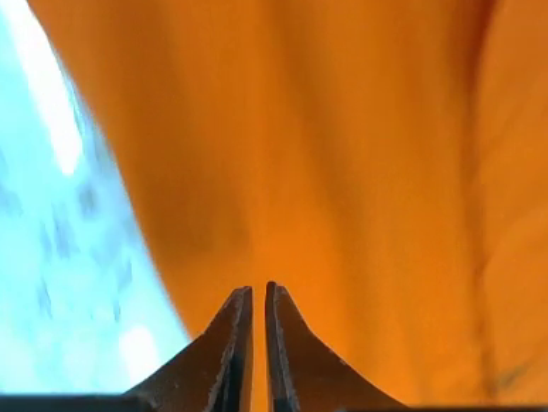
Operator: Depth-wise, the point at (388, 305) or the point at (472, 98): which comes first?
Robot: The point at (472, 98)
Operator: Depth-wise, the point at (210, 395) or the point at (0, 48): which comes first?
Robot: The point at (210, 395)
Operator: Depth-wise, the point at (387, 374) or the point at (346, 207): which comes first?
Robot: The point at (346, 207)
Operator: Give me the depth of the point at (179, 63).
Robot: 0.136 meters
Operator: What's the spatial distance between the point at (387, 374) and the point at (388, 305)?
Robot: 0.034 meters
Operator: Compute the norm of the vector from the point at (472, 98) to the point at (210, 395).
Robot: 0.116 meters
Operator: What is the direct line distance between the point at (0, 48) and the point at (179, 63)?
Robot: 0.043 meters
